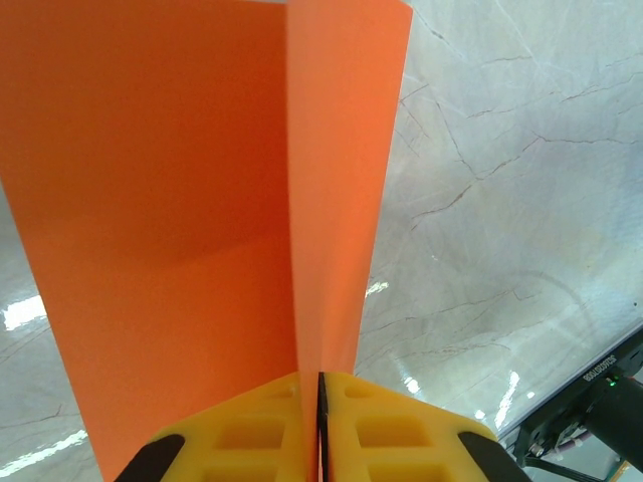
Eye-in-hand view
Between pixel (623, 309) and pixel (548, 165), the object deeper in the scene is pixel (623, 309).
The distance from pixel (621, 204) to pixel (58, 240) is 11.1 in.
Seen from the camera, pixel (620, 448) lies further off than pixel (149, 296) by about 9.4 in.
